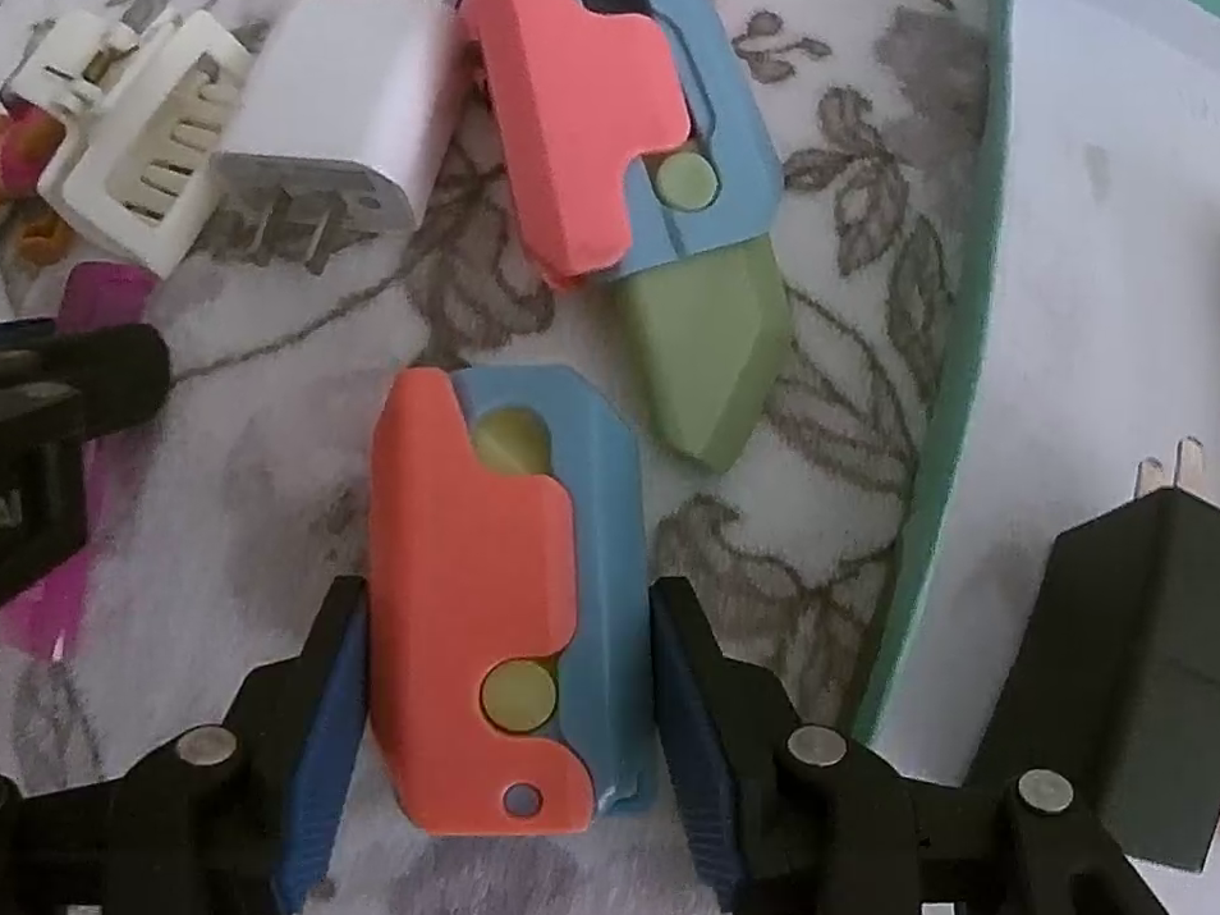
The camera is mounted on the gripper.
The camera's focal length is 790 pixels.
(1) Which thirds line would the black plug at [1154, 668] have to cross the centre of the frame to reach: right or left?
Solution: left
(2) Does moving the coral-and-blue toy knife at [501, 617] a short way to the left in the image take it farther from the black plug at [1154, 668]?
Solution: yes
